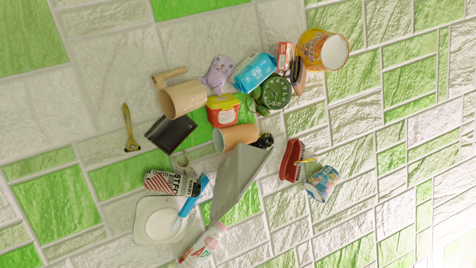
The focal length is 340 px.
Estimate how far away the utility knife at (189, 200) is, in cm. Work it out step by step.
Opposite edges: (206, 175), (173, 231)
Actual size across the line of sight ≈ 19.3 cm
Size in the image = √((206 - 173)² + (231 - 175)²) = 65 px
Distance from the camera = focal length × actual size / size in the image = 340 × 19.3 / 65 = 101.0 cm
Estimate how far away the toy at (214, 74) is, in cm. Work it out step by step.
Opposite edges: (231, 59), (209, 86)
Actual size across the line of sight ≈ 9.8 cm
Size in the image = √((231 - 209)² + (86 - 59)²) = 35 px
Distance from the camera = focal length × actual size / size in the image = 340 × 9.8 / 35 = 95.2 cm
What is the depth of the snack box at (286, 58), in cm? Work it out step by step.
Opposite edges: (286, 42), (284, 71)
Actual size across the line of sight ≈ 8.3 cm
Size in the image = √((286 - 284)² + (71 - 42)²) = 29 px
Distance from the camera = focal length × actual size / size in the image = 340 × 8.3 / 29 = 97.3 cm
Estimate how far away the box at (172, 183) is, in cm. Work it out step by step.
Opposite edges: (143, 177), (201, 189)
Actual size across the line of sight ≈ 16.7 cm
Size in the image = √((201 - 143)² + (189 - 177)²) = 59 px
Distance from the camera = focal length × actual size / size in the image = 340 × 16.7 / 59 = 96.2 cm
